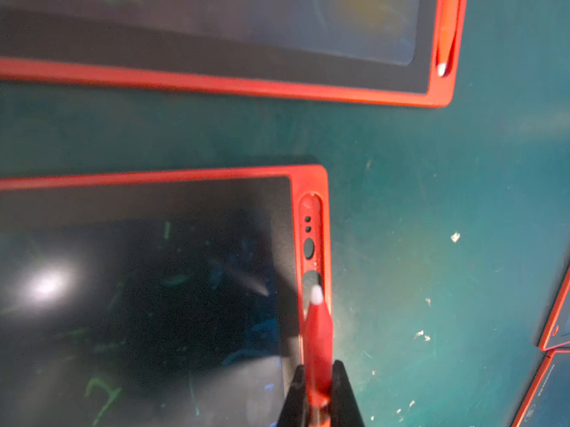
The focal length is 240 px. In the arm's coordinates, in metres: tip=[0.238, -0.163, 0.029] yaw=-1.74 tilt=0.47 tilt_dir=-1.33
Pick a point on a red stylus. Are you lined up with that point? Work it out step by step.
Red stylus: at (319, 332)
Where the gripper would land: (305, 346)
Error right in the image ≈ -0.004 m
Error up in the image ≈ 0.022 m
Image right, in the arm's axes = (cos(yaw), sin(yaw)) = (cos(-1.74), sin(-1.74)) = (-0.168, -0.986)
Image up, in the arm's axes = (-sin(yaw), cos(yaw)) = (0.986, -0.168)
Move = error right * image right + error up * image up = -0.004 * (-0.168, -0.986) + 0.022 * (0.986, -0.168) = (0.022, 0.000) m
Goal = tip + move = (0.238, -0.163) + (0.022, 0.000) = (0.260, -0.163) m
Length of the move = sqrt(0.022^2 + 0.000^2) = 0.022 m
Lined up (within 0.02 m)? 0.022 >= 0.02, so no
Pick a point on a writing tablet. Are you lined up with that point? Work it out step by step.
Writing tablet: at (128, 207)
Where the gripper would land: (305, 346)
Error right in the image ≈ -0.053 m
Error up in the image ≈ 0.063 m
Image right, in the arm's axes = (cos(yaw), sin(yaw)) = (cos(-1.74), sin(-1.74)) = (-0.168, -0.986)
Image up, in the arm's axes = (-sin(yaw), cos(yaw)) = (0.986, -0.168)
Move = error right * image right + error up * image up = -0.053 * (-0.168, -0.986) + 0.063 * (0.986, -0.168) = (0.071, 0.042) m
Goal = tip + move = (0.238, -0.163) + (0.071, 0.042) = (0.309, -0.121) m
Length of the move = sqrt(0.071^2 + 0.042^2) = 0.082 m
Lined up (within 0.02 m)? 0.082 >= 0.02, so no
